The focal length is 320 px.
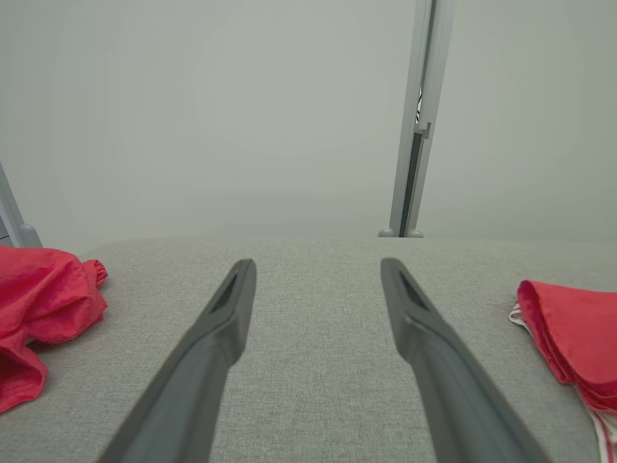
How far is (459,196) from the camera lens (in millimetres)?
747

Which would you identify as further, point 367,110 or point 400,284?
point 367,110

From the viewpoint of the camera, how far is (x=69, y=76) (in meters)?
0.69

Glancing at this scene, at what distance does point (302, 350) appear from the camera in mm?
259

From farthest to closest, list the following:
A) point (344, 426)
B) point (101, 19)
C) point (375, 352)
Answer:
point (101, 19), point (375, 352), point (344, 426)

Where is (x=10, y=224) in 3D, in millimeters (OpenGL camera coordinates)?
(-783, 18, -827)

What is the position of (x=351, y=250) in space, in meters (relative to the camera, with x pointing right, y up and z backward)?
(0.060, -0.027, -0.435)

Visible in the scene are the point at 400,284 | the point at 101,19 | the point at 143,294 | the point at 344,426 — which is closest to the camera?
the point at 400,284

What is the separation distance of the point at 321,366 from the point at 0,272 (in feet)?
0.87

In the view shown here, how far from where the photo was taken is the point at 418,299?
0.277 feet

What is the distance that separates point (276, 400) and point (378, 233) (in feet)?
2.10

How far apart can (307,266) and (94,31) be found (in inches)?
26.71

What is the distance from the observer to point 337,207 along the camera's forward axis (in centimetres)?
78.5

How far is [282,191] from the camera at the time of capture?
2.537 ft

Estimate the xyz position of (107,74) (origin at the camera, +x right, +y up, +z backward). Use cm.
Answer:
(-42.8, 33.3, -68.2)

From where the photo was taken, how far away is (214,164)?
0.75 metres

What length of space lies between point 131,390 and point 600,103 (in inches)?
37.85

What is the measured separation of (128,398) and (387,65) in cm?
69.7

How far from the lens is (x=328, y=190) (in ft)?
2.52

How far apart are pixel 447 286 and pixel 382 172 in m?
0.45

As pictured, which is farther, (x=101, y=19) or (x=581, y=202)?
(x=581, y=202)

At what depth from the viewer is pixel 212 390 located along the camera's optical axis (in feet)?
0.22

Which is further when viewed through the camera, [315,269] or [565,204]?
[565,204]
